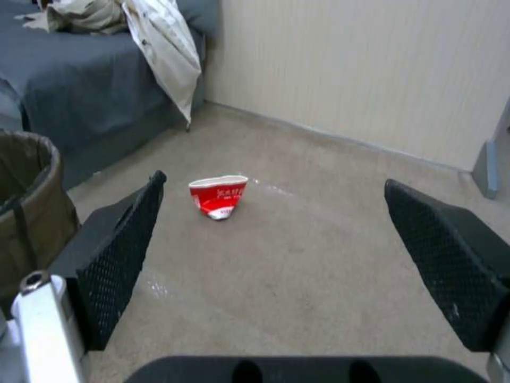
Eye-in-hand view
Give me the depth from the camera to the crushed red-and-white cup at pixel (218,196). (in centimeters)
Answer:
Around 72.3 cm
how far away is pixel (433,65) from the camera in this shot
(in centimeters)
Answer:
Around 92.4 cm
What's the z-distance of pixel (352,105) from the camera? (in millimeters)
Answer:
Around 1077 mm
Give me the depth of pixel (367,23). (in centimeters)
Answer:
Around 95.4 cm
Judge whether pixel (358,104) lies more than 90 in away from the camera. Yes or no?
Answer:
No
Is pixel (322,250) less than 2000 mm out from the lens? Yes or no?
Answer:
Yes
